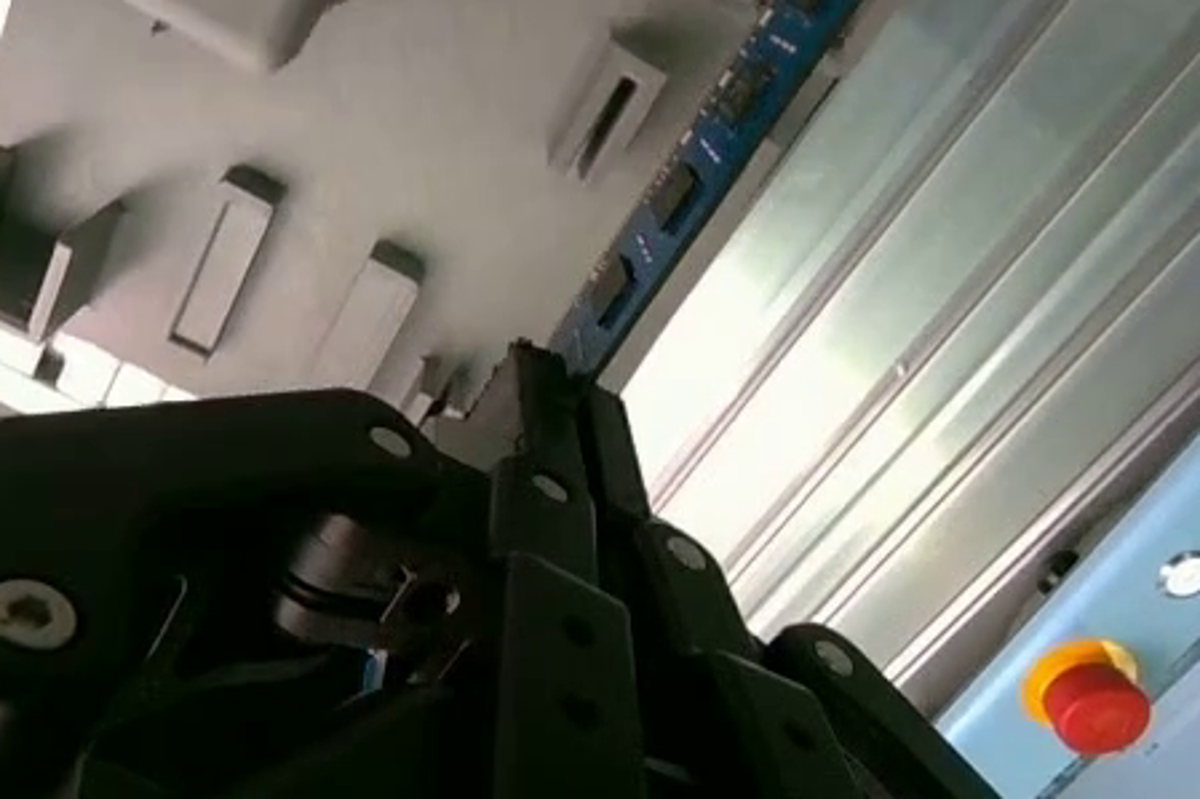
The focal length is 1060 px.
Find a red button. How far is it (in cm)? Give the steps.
Pixel: (1097, 706)
Endpoints: (1060, 674), (1130, 743)
Apparent size = √((1130 - 1060)² + (743 - 674)²) = 98 px
Real size ≈ 3.0 cm
Distance = focal length × real size / apparent size = 1060 × 3.0 / 98 = 32.4 cm
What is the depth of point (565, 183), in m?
0.305
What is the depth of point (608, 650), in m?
0.096
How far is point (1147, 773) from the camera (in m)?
0.374
